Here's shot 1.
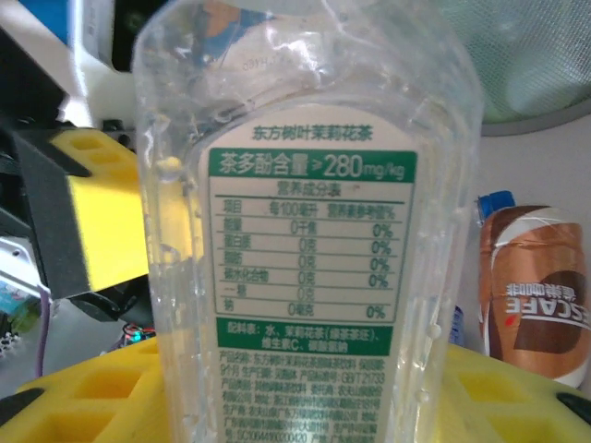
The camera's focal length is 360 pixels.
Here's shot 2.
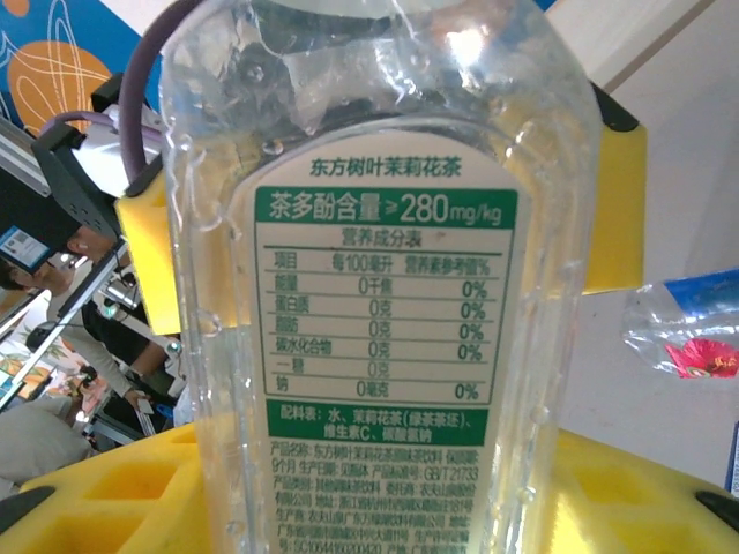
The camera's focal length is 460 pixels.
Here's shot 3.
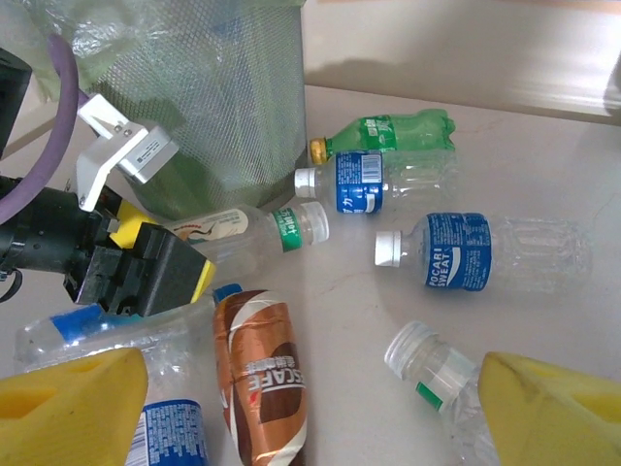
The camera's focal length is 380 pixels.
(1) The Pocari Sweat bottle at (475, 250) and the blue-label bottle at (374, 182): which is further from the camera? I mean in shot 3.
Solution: The blue-label bottle.
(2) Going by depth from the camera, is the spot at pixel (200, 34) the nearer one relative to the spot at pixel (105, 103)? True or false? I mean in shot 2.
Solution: True.
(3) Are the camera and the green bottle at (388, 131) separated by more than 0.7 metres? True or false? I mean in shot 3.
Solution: False.
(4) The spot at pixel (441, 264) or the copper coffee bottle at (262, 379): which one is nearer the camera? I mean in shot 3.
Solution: The copper coffee bottle at (262, 379).
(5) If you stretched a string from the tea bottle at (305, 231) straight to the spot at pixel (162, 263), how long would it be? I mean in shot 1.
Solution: 0.026 metres.
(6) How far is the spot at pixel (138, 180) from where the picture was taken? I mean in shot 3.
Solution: 0.274 metres.
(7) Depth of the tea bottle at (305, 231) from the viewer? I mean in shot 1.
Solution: 0.058 metres.
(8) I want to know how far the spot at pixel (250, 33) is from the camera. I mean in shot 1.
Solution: 0.063 metres.
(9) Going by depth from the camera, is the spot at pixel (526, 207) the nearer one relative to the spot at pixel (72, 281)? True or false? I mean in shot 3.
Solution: False.
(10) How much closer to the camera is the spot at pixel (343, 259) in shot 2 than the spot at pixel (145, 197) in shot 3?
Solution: 0.328 metres.
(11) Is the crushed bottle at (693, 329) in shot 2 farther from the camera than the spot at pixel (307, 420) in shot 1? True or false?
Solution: True.
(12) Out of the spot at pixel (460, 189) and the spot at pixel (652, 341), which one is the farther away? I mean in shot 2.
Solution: The spot at pixel (652, 341).
